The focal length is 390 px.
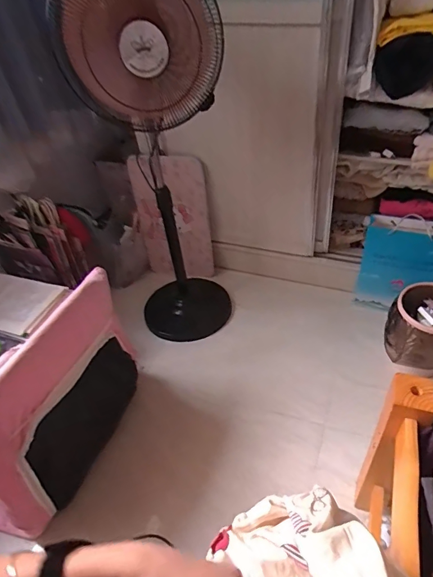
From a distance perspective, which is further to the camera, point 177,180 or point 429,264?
point 177,180

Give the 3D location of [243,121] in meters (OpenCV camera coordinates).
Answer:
(0.092, -0.508, 1.270)

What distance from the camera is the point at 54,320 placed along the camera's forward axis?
0.82m

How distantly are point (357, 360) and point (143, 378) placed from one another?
719mm

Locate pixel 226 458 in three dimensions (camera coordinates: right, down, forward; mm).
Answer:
(32, 486, 1073)

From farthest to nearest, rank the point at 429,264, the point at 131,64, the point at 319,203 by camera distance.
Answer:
the point at 319,203, the point at 429,264, the point at 131,64

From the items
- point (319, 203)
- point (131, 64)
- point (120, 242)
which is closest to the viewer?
point (131, 64)

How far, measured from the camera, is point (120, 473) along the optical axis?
1.11m

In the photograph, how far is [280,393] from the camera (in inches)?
48.07

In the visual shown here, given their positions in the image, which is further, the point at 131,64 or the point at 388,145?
the point at 388,145

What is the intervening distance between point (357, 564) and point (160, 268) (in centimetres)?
145.2

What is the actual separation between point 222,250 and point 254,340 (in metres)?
0.41

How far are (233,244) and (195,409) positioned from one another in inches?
27.67

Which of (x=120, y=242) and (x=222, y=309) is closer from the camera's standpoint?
(x=222, y=309)

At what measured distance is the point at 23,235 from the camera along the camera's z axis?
1.39 m

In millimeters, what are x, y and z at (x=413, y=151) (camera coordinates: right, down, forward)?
(606, -411, 1193)

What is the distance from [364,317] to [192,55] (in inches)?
38.29

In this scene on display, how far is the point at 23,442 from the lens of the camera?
78.3cm

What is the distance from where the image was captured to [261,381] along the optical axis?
127.0 cm

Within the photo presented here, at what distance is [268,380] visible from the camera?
127.0 centimetres

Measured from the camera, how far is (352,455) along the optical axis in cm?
98.5

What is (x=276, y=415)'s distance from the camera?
1156 mm

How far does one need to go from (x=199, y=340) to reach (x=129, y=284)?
0.47 m
